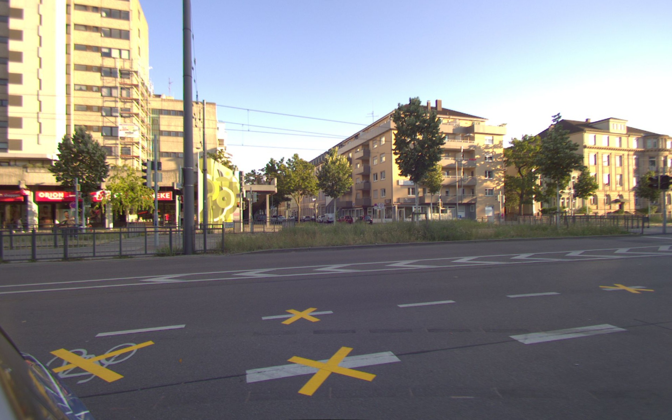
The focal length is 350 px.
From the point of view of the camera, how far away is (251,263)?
9.65 m

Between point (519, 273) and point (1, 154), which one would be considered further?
point (1, 154)

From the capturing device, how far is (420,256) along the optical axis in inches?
407

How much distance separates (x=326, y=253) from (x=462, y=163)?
48.9m

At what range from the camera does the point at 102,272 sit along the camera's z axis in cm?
858

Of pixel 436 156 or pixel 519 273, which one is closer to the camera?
pixel 519 273

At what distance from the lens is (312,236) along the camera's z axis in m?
13.8

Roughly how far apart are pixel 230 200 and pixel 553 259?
124 feet

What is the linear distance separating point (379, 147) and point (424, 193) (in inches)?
404

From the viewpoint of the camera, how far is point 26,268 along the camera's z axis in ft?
30.4

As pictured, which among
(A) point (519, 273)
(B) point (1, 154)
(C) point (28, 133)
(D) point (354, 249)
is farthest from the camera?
(C) point (28, 133)

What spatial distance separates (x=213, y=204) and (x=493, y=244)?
35080mm

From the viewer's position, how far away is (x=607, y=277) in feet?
23.4

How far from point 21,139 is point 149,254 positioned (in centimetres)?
4875

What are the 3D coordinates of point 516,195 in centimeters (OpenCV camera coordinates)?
(3397, -232, 6381)

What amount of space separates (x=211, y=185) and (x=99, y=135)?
21265 millimetres

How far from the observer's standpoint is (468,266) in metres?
8.53

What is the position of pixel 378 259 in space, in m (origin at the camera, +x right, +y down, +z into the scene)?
(1.38, 1.43, 10.06)

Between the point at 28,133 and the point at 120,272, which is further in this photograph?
the point at 28,133

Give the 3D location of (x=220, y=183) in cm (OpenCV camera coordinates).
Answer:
(-1329, -301, 4216)

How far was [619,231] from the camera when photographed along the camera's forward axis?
17820 mm

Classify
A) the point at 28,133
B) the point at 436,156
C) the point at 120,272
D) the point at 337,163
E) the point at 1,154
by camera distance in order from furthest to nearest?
the point at 28,133
the point at 1,154
the point at 337,163
the point at 436,156
the point at 120,272

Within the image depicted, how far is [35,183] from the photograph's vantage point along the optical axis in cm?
3627
